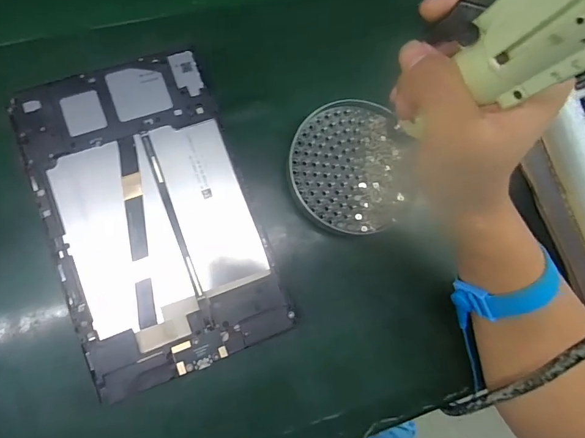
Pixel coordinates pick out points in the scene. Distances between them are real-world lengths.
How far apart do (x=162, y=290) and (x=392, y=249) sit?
0.628 feet

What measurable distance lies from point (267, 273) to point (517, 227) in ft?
0.563

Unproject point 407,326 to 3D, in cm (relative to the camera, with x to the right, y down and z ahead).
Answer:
(9.8, 9.3, 35.3)

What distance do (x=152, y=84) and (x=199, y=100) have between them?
39 mm

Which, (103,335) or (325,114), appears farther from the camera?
(325,114)

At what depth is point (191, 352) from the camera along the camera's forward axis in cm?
28.7

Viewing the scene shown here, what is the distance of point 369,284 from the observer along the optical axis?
35.1 cm

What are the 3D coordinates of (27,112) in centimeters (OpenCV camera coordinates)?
(-20.0, -8.0, 28.8)

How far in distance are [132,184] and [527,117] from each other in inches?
10.16

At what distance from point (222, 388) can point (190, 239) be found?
122mm

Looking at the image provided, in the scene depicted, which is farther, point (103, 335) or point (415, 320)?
point (415, 320)

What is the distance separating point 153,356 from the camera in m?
0.283

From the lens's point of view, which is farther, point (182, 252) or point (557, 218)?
point (557, 218)

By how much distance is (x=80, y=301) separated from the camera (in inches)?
11.03

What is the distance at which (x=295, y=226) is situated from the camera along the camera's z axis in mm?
333

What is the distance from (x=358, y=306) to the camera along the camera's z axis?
35.0 cm

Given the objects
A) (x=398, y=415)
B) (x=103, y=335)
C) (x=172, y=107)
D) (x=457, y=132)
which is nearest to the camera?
(x=457, y=132)

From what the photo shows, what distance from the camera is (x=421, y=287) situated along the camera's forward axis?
34.9cm

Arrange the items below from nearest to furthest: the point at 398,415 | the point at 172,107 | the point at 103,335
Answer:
the point at 103,335 < the point at 172,107 < the point at 398,415

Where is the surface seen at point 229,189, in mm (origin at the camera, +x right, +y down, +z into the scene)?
(-50, -23, 311)

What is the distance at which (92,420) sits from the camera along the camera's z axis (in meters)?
0.289

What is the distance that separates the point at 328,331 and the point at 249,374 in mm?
74

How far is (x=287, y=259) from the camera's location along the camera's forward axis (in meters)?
0.334
